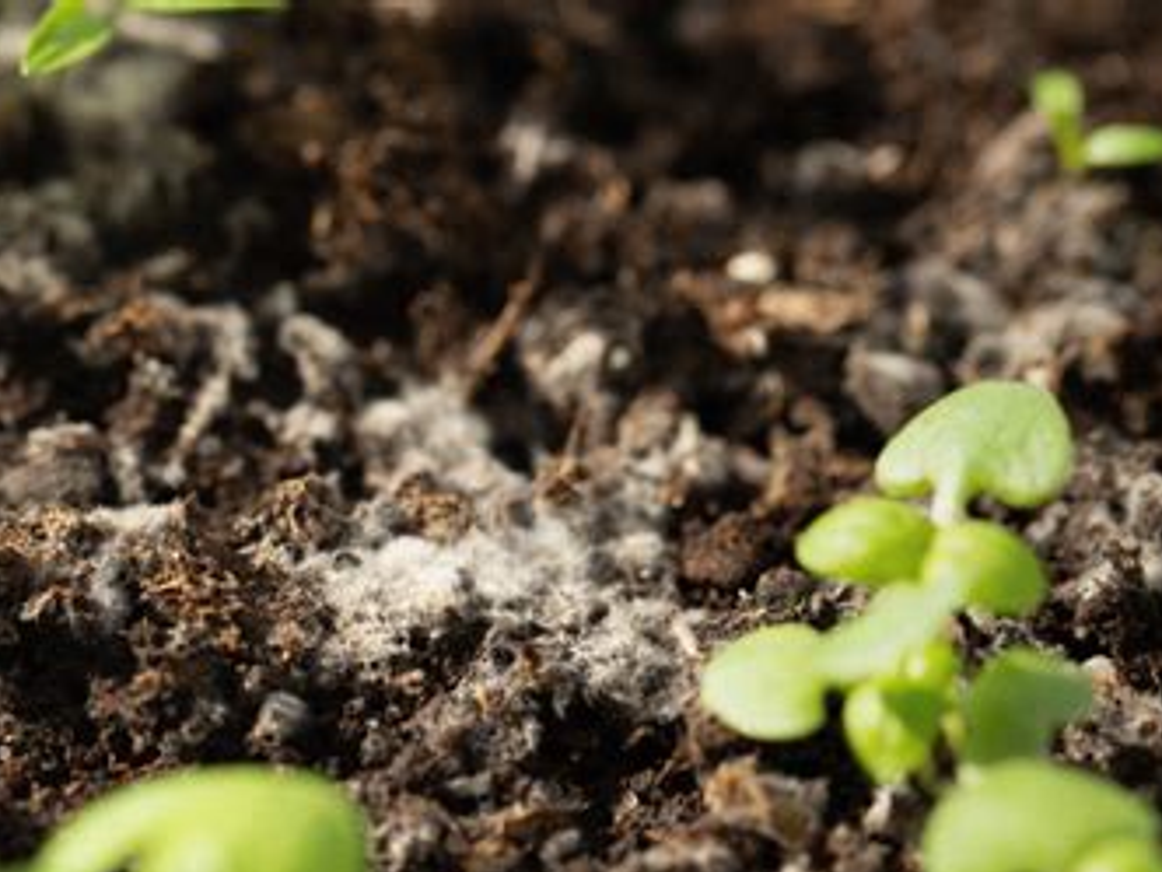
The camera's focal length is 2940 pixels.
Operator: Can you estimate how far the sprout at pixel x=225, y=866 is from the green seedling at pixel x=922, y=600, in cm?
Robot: About 3.3 centimetres.
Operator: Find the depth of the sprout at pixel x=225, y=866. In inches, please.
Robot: About 4.3 inches.
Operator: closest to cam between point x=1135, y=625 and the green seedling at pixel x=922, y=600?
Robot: The green seedling at pixel x=922, y=600.
